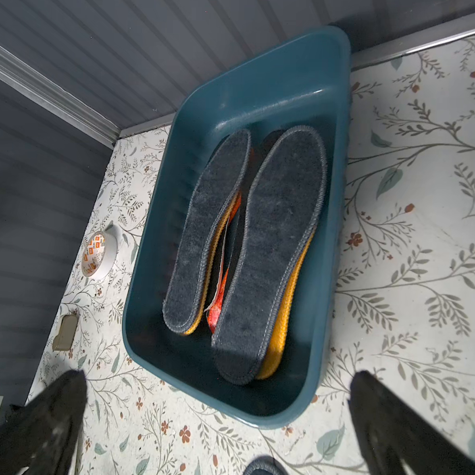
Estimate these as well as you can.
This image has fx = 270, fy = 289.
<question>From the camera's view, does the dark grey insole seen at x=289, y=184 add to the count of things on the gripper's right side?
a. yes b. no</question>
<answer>a</answer>
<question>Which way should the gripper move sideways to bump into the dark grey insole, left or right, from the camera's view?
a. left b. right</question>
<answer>b</answer>
